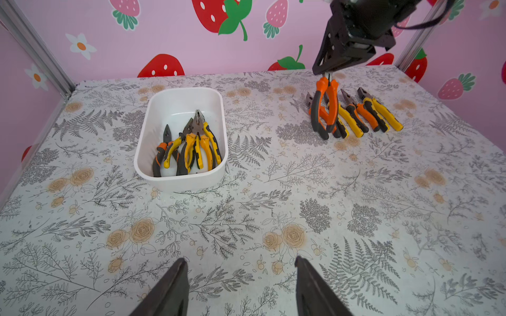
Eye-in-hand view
[INFO] fingertips to the white storage box at (173, 105): 41cm
